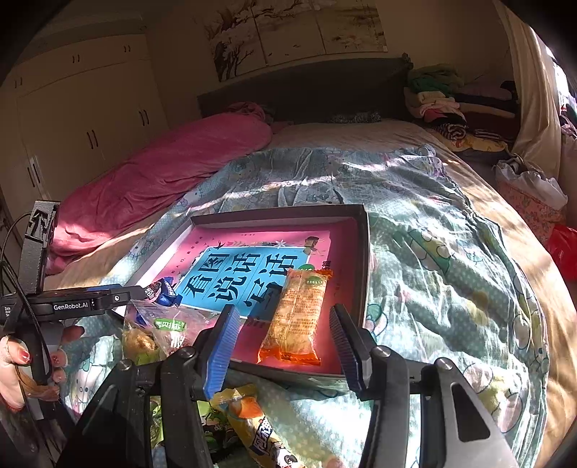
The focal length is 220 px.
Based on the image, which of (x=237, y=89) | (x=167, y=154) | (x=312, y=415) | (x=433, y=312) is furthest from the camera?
(x=237, y=89)

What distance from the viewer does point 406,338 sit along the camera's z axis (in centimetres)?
15.9

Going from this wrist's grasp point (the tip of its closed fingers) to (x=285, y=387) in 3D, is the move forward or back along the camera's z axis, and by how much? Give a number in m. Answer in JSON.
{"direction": "forward", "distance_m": 0.019}

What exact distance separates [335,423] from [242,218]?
0.311 meters

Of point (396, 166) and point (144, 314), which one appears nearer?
point (144, 314)

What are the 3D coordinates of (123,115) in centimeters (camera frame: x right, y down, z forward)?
(-189.0, -159.0, 167.3)

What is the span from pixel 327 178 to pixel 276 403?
46.8cm

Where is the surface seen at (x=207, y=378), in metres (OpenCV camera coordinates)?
(-0.027, 0.044, 0.065)

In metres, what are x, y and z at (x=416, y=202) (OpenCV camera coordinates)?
(0.229, -0.088, 0.334)

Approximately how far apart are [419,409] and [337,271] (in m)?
0.161

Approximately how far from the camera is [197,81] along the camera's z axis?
1.881 meters

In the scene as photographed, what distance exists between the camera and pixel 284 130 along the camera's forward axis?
1.456 m

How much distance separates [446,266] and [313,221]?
0.627 feet

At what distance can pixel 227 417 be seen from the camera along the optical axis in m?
0.123

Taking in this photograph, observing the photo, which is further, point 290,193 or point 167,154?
point 167,154

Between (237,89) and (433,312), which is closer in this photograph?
(433,312)

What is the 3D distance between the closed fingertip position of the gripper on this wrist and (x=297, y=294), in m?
0.060

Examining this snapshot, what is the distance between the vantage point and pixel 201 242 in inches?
13.85

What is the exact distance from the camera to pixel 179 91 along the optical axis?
1.987 meters

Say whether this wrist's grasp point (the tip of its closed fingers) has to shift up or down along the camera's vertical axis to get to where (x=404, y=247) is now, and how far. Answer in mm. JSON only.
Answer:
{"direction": "up", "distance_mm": 43}

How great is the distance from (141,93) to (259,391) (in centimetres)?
321.1

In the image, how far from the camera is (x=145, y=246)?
1.253ft

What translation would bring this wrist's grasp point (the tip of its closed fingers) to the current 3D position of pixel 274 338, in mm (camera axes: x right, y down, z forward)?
(-10, 28, 27)

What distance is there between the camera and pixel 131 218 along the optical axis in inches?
22.46

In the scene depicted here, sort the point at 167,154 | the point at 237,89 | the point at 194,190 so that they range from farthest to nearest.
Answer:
the point at 237,89, the point at 167,154, the point at 194,190

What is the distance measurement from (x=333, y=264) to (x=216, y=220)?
0.739 ft

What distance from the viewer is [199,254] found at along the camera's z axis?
1.074 feet
